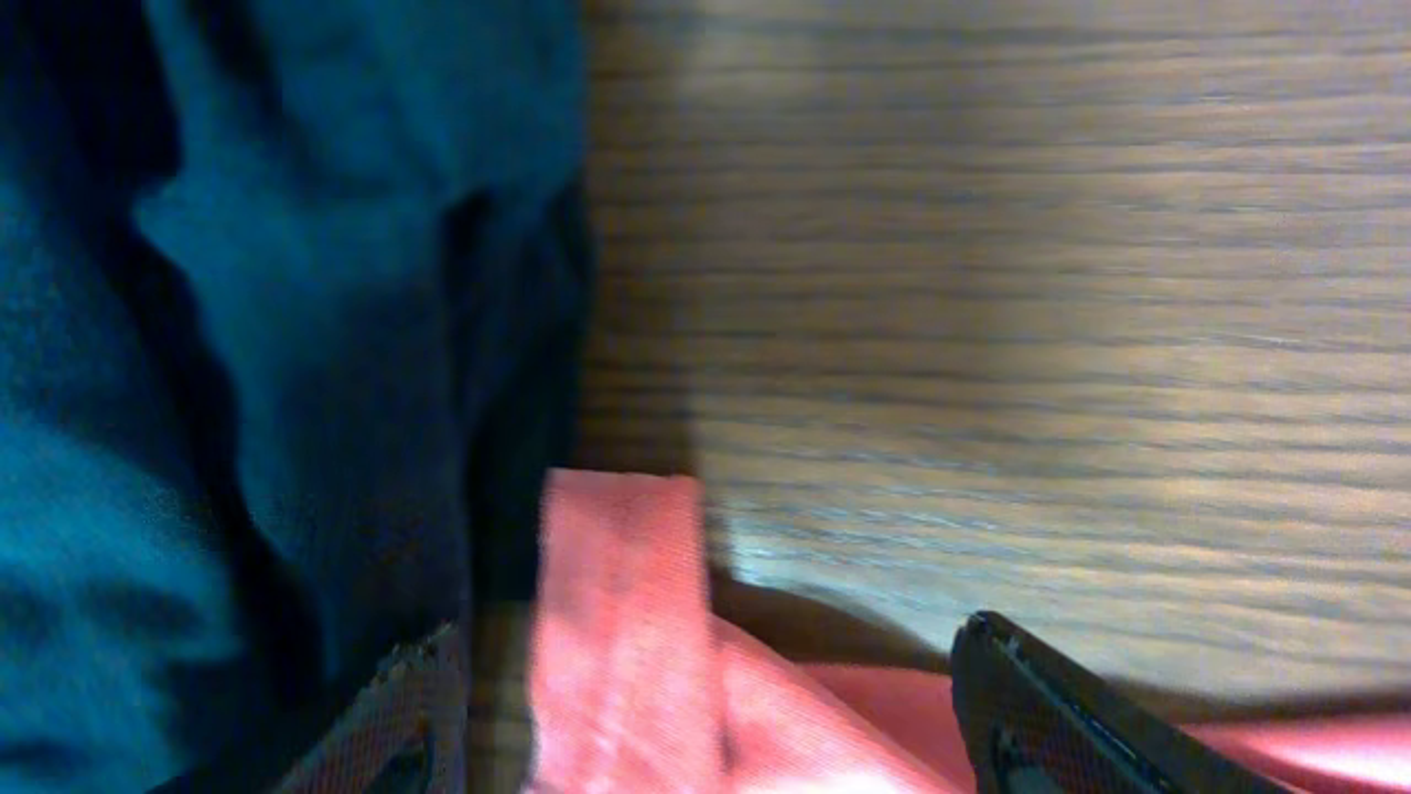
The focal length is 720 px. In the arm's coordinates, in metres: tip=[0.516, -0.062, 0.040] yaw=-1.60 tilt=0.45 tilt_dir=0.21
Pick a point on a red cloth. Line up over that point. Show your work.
Red cloth: pixel (677, 709)
Spot straight below the gripper: (731, 566)
Gap right in the image ≈ -0.008 m
Gap up in the image ≈ -0.022 m
Image right, in the arm's axes = (cos(yaw), sin(yaw)) = (cos(-1.60), sin(-1.60)) = (-0.029, -1.000)
Image up, in the arm's axes = (-sin(yaw), cos(yaw)) = (1.000, -0.029)
Move = gap right × image right + gap up × image up = -0.008 × (-0.029, -1.000) + (-0.022) × (1.000, -0.029) = (-0.022, 0.009) m
New position = tip + move = (0.516, -0.062) + (-0.022, 0.009) = (0.494, -0.053) m
Distance to move = √((-0.022)² + 0.009²) = 0.024 m
Already lined up (within 0.02 m)? 0.024 ≥ 0.02, so no
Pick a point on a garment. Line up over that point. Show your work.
Garment: pixel (296, 252)
Spot straight below the gripper: (731, 566)
Gap right in the image ≈ -0.074 m
Gap up in the image ≈ 0.057 m
Image right, in the arm's axes = (cos(yaw), sin(yaw)) = (cos(-1.60), sin(-1.60)) = (-0.029, -1.000)
Image up, in the arm's axes = (-sin(yaw), cos(yaw)) = (1.000, -0.029)
Move = gap right × image right + gap up × image up = -0.074 × (-0.029, -1.000) + 0.057 × (1.000, -0.029) = (0.059, 0.072) m
New position = tip + move = (0.516, -0.062) + (0.059, 0.072) = (0.575, 0.010) m
Distance to move = √(0.059² + 0.072²) = 0.093 m
Already lined up (within 0.02 m)? 0.093 ≥ 0.02, so no
